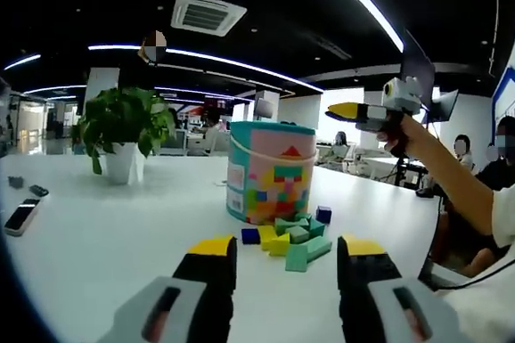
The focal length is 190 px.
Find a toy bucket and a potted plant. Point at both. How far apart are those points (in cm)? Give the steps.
Toy bucket: pixel (271, 154), depth ≈ 33.9 cm
Potted plant: pixel (124, 123), depth ≈ 35.7 cm
Difference across the image ≈ 40.3 cm
Depth difference = 35.7 − 33.9 = 1.8 cm
Distance = √(difference across the image² + depth difference²) = √(40.3² + 1.8²) = 40.3 cm
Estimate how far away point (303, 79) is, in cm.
521.2
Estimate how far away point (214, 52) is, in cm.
368.8
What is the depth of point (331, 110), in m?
0.305
